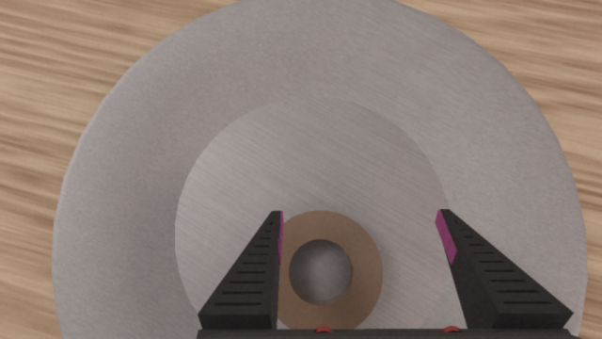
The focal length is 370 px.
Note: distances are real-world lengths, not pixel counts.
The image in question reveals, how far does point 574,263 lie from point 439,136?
88 mm

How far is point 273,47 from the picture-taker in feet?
0.72

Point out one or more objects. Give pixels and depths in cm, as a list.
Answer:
- plate [299, 143]: 21.8 cm

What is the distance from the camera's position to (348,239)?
188 mm

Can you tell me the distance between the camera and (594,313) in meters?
0.20

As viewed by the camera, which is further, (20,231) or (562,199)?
(20,231)

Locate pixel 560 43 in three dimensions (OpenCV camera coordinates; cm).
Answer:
(15.6, -7.6, 22.6)

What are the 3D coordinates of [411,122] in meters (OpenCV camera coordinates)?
(0.063, -0.027, 0.215)

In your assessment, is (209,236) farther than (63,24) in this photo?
No

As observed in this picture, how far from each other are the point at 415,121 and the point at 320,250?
9.1 centimetres

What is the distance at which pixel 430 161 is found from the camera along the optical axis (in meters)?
0.21

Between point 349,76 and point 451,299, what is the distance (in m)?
0.14

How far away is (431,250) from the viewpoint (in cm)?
20.3

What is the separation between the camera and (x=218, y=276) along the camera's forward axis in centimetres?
20.6

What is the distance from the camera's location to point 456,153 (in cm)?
20.8

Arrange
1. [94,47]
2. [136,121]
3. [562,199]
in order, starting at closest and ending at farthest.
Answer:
[562,199]
[136,121]
[94,47]

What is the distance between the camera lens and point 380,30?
213mm

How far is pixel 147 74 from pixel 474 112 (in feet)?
0.60
